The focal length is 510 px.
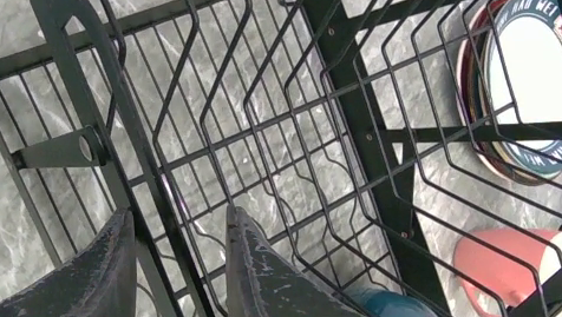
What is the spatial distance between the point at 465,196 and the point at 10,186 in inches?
18.88

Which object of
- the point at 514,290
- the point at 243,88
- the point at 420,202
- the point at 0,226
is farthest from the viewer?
the point at 420,202

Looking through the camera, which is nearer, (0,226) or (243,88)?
(0,226)

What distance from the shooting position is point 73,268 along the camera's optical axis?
0.090m

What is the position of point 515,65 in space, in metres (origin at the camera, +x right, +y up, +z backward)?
(0.255, 0.103, -0.599)

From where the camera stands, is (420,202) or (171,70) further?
(420,202)

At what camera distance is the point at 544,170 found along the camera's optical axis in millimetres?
600

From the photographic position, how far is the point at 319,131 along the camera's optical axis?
49.3 cm

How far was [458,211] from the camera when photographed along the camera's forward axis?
599mm

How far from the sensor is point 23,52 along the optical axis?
1.109 feet

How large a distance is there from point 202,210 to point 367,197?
16.6 centimetres

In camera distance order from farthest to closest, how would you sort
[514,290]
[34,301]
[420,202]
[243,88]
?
[420,202] > [514,290] > [243,88] > [34,301]

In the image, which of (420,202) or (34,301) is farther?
(420,202)

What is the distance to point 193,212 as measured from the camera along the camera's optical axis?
418mm

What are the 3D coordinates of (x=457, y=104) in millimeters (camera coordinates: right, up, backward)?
(192, 60, -592)

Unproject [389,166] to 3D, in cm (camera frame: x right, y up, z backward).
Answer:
(9.0, -0.7, -45.3)

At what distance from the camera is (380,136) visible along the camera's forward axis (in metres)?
0.449

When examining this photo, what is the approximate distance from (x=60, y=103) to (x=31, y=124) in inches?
1.04

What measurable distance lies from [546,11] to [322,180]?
339mm

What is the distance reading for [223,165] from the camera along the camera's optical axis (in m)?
0.433

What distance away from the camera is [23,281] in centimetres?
34.2

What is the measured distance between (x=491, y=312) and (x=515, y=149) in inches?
6.94

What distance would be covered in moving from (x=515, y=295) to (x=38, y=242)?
43.6 cm
